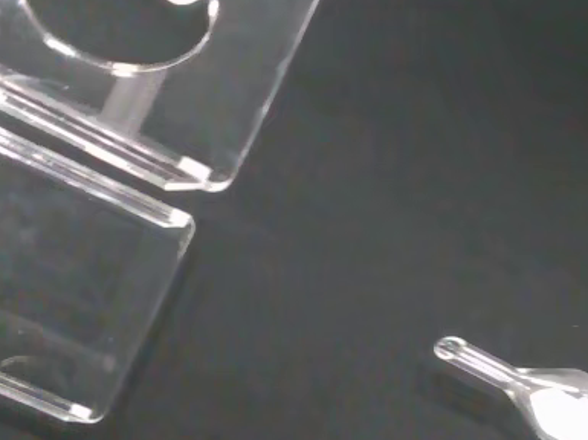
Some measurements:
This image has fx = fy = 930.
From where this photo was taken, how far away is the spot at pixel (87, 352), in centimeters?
36.2 centimeters
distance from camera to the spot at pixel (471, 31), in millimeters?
500 millimeters
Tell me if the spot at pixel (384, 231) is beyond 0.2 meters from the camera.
Yes
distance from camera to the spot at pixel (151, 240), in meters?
0.389 meters
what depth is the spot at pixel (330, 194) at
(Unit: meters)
0.428 meters
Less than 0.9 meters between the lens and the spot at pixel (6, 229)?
Yes
